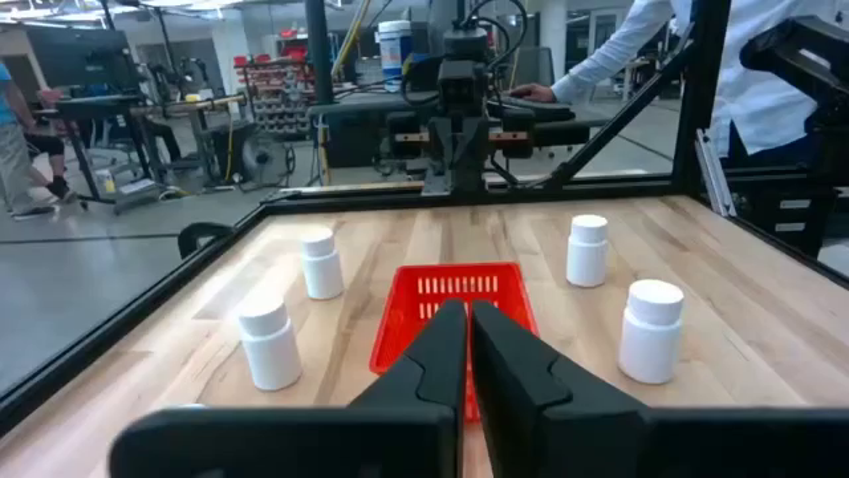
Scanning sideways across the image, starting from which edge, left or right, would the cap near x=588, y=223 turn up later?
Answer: left
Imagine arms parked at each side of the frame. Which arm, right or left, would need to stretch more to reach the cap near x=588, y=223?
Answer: left
